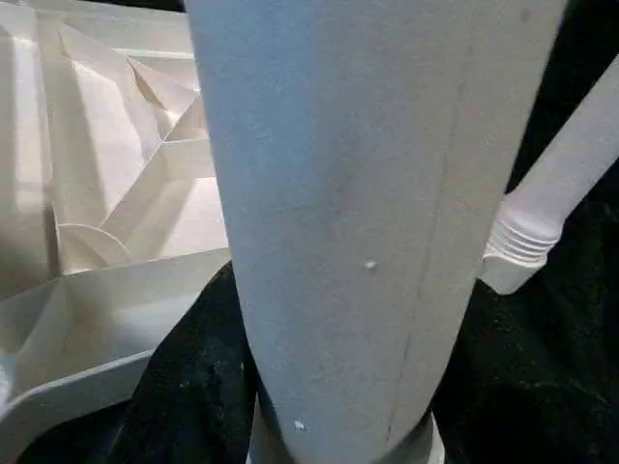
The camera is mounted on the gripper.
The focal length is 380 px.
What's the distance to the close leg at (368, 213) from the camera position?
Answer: approx. 4.8 cm
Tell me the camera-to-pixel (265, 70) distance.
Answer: approx. 4.2 cm
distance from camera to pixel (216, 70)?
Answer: approx. 4.5 cm
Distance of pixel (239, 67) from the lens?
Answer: approx. 4.3 cm
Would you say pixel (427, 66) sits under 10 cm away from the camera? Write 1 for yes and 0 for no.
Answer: 1
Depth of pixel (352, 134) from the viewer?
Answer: approx. 4.3 cm
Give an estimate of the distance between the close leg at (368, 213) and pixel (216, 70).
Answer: approx. 2.5 cm
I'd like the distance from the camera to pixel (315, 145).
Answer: approx. 4.5 cm
